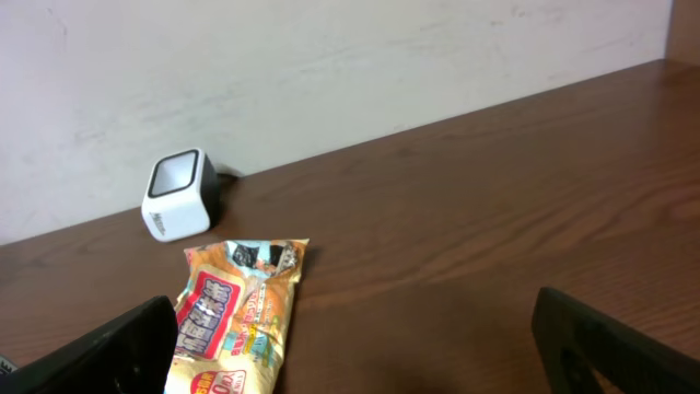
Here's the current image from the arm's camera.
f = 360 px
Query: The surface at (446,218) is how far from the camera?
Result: Approximately 37.6 cm
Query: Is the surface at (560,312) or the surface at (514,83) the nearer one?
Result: The surface at (560,312)
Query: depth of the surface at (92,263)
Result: Approximately 50.7 cm
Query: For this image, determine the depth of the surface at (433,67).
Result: Approximately 54.8 cm
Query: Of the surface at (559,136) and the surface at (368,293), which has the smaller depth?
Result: The surface at (368,293)
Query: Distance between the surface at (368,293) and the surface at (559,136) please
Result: Approximately 32.8 cm
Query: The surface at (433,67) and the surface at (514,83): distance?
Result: Approximately 13.8 cm
